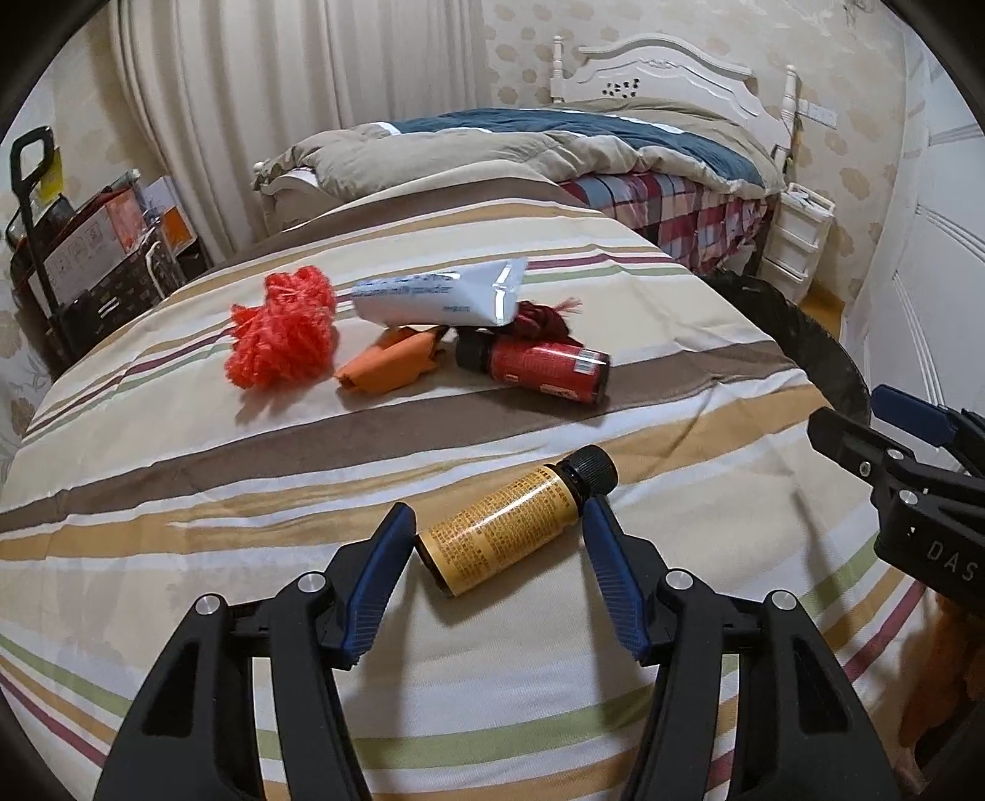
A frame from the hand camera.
If a level laser beam moves upward across the image from its bottom, which of the white pouch or the yellow bottle located at (x=514, y=530) does it cross first?
A) the white pouch
B) the yellow bottle
Answer:
B)
Considering only the yellow bottle located at (x=514, y=530) and the red bottle located at (x=541, y=370), is the red bottle located at (x=541, y=370) in the background or the foreground?
A) the foreground
B) the background
Answer:
B)
If you crop this photo from the top edge downward, is the yellow bottle located at (x=514, y=530) the last of the two to be cut away, compared with the red bottle located at (x=541, y=370)?
A) no
B) yes
Answer:
B)
